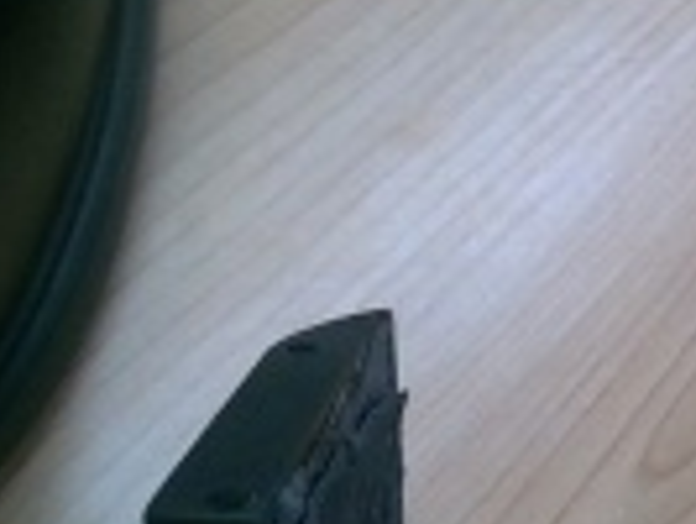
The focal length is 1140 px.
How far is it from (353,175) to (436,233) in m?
0.019

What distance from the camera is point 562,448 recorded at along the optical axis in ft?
0.643

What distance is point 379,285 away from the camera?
209 millimetres

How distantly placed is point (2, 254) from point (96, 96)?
3.8cm

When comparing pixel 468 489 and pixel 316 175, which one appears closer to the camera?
pixel 468 489

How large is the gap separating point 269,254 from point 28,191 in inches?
1.65

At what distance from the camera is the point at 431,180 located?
218 millimetres

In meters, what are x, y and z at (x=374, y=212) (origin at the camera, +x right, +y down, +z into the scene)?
(0.006, -0.009, 0.215)

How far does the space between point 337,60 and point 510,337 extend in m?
0.065

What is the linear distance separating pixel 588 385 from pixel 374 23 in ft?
0.275

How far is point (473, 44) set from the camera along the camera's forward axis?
9.10 inches

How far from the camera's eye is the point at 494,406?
19.9cm

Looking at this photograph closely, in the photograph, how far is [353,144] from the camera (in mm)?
221

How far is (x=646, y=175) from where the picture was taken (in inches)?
8.64

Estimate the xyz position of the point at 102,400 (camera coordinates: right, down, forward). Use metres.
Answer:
(-0.039, 0.023, 0.199)

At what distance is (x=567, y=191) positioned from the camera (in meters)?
0.218

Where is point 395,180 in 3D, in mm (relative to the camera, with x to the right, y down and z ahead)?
(10, -15, 218)

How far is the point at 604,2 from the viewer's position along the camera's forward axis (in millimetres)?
237

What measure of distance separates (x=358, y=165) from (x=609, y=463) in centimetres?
7.3
